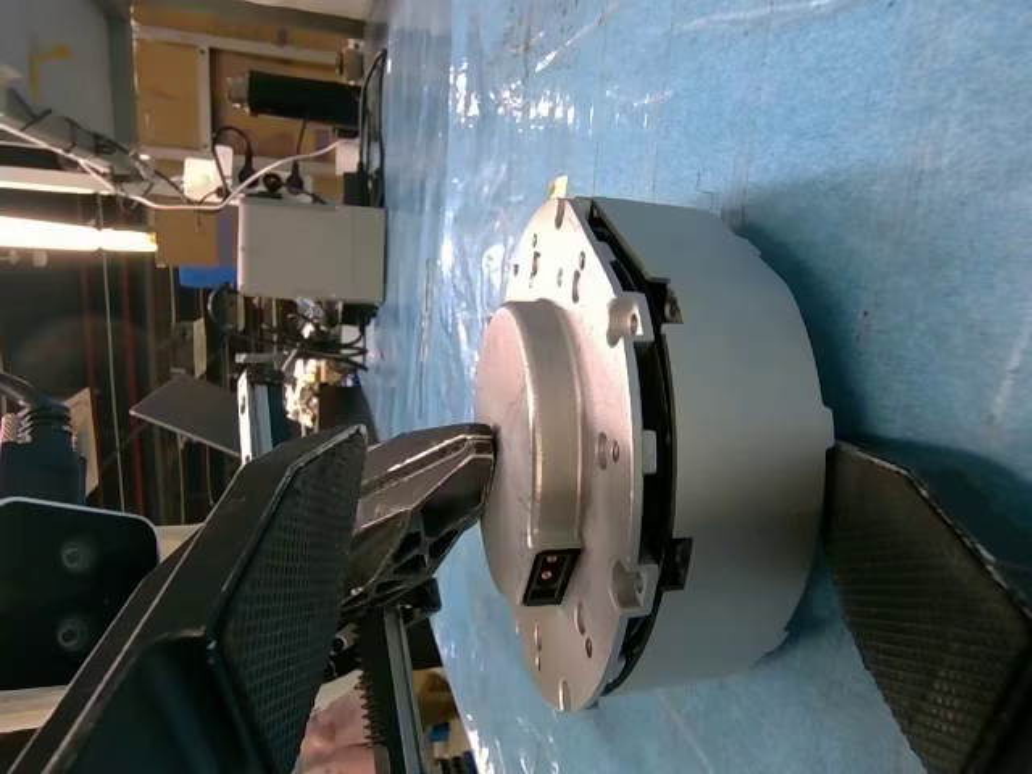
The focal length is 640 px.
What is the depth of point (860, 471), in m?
0.08
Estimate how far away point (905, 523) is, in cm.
7.4
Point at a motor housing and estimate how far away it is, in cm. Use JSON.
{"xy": [732, 452], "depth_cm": 9.0}
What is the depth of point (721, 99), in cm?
13.8
